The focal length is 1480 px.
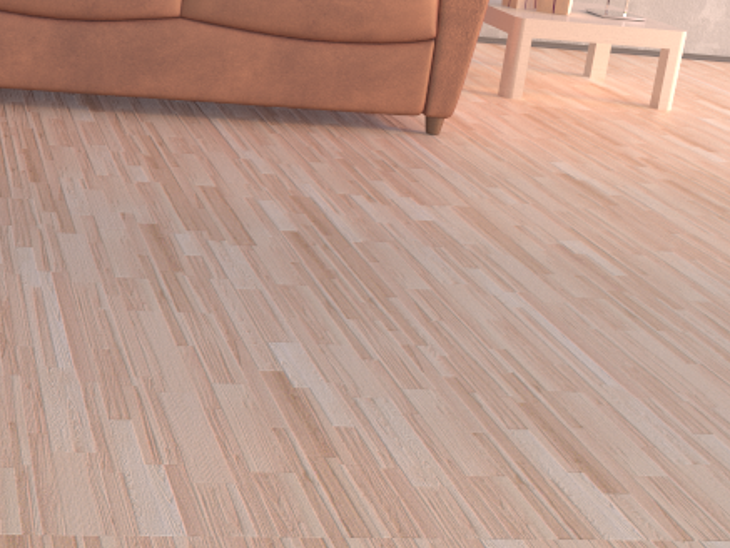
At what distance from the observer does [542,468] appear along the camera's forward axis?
6.14ft

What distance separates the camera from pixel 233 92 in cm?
359

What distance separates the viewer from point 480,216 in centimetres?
306

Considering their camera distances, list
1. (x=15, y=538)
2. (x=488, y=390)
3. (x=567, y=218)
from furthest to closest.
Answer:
1. (x=567, y=218)
2. (x=488, y=390)
3. (x=15, y=538)

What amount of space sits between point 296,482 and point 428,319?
27.1 inches

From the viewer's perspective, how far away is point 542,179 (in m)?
3.46

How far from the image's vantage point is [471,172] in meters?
3.43

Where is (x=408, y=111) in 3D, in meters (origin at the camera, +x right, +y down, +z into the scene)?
(0.11, -0.41, 3.73)

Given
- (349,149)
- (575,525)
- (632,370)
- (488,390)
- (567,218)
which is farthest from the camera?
(349,149)

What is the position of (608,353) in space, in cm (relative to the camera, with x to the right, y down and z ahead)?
(37, 12, 234)

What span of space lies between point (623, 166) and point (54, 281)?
184 cm

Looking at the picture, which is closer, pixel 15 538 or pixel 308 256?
pixel 15 538

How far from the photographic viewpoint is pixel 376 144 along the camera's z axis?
360 centimetres

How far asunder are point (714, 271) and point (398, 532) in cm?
142

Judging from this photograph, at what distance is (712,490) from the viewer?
189 centimetres

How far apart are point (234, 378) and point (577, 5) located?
3173 millimetres

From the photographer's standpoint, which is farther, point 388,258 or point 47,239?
point 388,258

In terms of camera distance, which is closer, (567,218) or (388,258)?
(388,258)

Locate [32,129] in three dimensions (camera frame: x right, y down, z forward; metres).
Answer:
(-0.75, -0.33, 3.29)

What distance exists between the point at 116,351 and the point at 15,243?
0.51 m

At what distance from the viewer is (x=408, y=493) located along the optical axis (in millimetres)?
1745

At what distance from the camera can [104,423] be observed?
181 centimetres

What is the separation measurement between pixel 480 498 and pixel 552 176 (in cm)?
184
